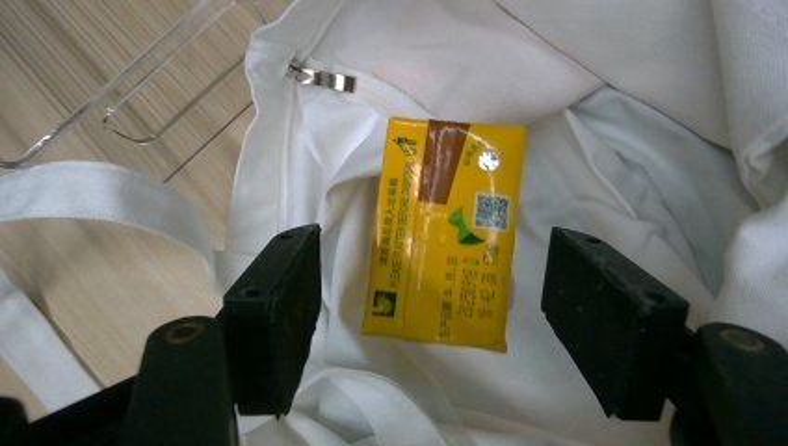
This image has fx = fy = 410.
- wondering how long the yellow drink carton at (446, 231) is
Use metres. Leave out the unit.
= 0.060
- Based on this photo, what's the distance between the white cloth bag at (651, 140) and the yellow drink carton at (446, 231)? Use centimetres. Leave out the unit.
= 14.5
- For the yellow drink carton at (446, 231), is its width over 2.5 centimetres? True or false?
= true
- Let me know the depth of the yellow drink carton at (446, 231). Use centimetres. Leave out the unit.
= 11.1
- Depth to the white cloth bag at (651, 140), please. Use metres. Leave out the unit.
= 0.194
